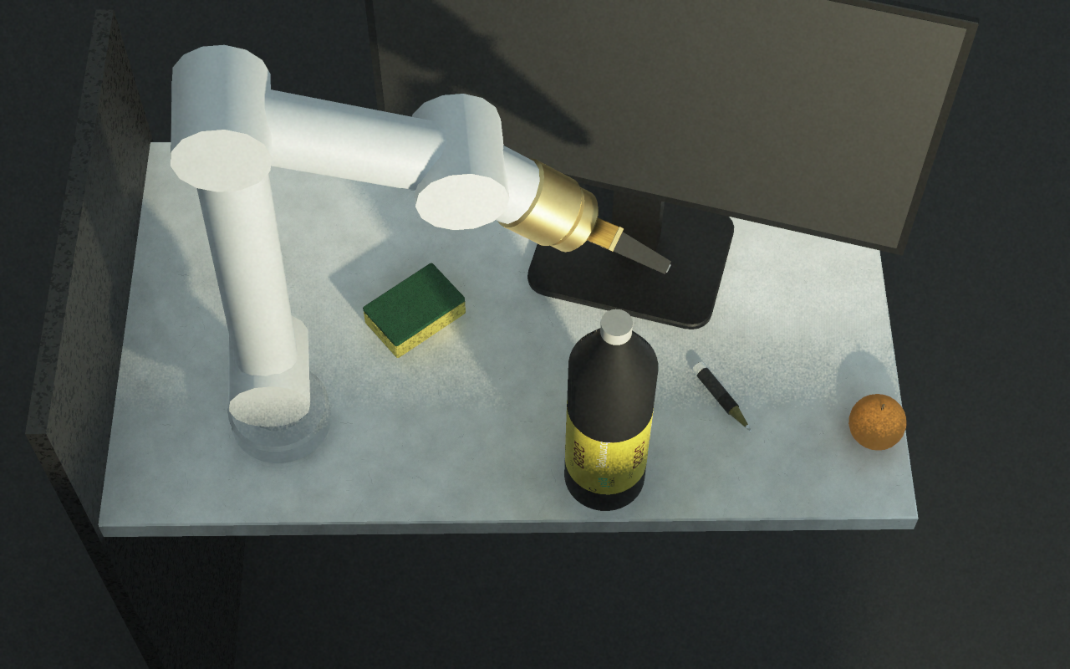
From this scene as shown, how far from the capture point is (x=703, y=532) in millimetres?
2795

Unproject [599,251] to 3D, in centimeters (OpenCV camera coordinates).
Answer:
(7.6, -9.8, 200.0)

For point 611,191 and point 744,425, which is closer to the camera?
point 744,425

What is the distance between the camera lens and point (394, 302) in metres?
1.935

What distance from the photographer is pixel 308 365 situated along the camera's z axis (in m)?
1.794

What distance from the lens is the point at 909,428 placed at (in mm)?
2898

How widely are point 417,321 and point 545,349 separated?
0.490 ft

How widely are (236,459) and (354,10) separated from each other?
1723mm

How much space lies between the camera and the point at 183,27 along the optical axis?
337.3 cm

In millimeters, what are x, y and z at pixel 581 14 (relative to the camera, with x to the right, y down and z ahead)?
(46, -316, 1680)

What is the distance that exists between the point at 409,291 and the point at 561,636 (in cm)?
94.1

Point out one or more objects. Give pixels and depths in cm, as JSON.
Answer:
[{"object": "sponge", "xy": [414, 310], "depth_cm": 192.9}, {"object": "bottle", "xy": [609, 414], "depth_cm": 165.1}]

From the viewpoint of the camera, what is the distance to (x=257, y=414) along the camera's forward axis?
1.782 meters

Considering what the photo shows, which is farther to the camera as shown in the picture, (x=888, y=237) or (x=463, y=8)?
(x=888, y=237)

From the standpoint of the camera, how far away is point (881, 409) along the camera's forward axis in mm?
1832

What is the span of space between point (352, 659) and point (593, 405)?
1176 mm

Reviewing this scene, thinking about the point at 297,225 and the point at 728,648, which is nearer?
the point at 297,225

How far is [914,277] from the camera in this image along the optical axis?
10.046 ft
